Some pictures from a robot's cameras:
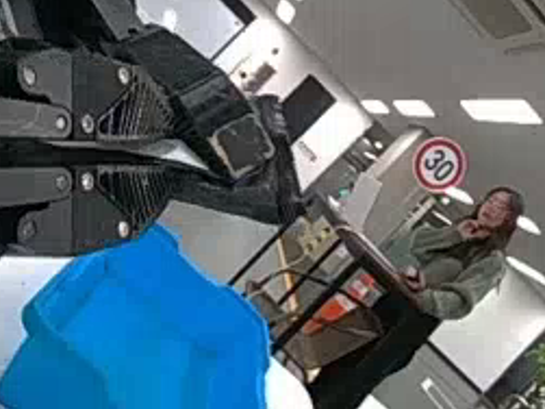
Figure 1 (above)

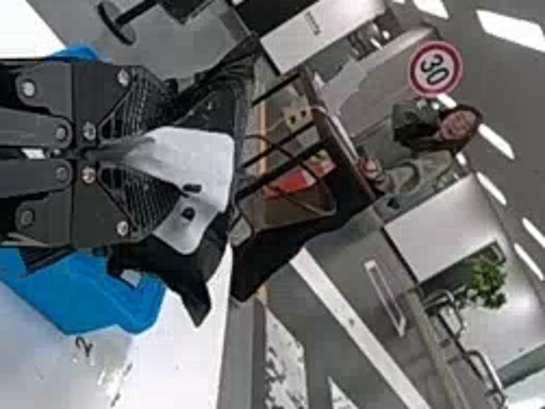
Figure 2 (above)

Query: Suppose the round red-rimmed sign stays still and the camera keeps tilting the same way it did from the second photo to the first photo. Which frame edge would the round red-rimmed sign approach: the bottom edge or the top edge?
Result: the bottom edge
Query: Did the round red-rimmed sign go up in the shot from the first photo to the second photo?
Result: yes
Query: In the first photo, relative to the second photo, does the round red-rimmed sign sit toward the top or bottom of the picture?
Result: bottom
